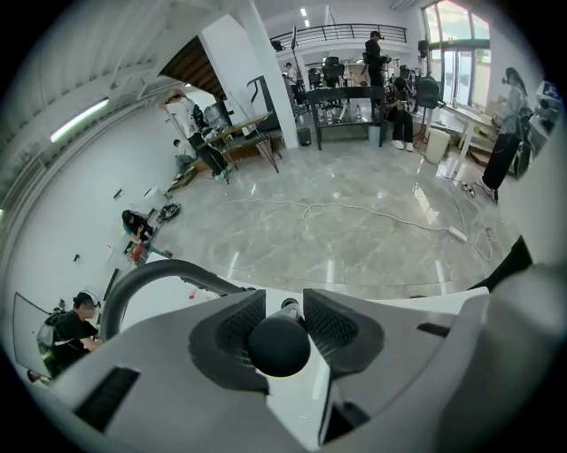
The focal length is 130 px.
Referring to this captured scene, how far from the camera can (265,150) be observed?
2.233 metres

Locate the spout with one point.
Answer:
(155,274)

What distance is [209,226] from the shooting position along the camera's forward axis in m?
1.595

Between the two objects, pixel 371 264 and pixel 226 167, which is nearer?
pixel 371 264

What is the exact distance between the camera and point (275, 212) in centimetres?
137.1

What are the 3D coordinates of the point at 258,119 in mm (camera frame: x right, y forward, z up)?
(-287, 1260, 1205)

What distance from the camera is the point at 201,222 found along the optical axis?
171.0 centimetres

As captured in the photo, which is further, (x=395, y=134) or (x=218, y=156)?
(x=218, y=156)

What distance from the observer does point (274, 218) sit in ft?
4.332

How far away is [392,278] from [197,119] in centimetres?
305.7

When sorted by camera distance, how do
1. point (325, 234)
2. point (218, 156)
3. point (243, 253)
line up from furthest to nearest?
1. point (218, 156)
2. point (243, 253)
3. point (325, 234)

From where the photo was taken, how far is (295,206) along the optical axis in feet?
4.394

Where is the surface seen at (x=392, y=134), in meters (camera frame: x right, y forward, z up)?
(1.713, 1.505, 1.444)

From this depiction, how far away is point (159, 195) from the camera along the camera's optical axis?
2.617 meters

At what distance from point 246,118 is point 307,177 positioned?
195.6 cm

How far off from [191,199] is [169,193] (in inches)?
67.17

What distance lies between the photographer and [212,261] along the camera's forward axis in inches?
48.40

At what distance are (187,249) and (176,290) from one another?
38.61 inches
